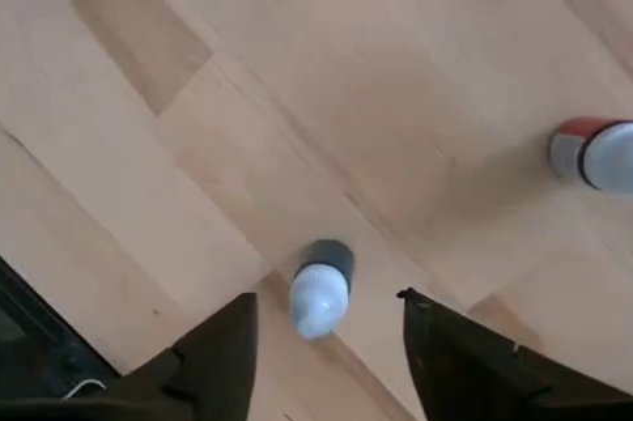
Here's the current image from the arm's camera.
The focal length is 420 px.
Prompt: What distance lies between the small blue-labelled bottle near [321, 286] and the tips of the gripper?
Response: ~0.016m

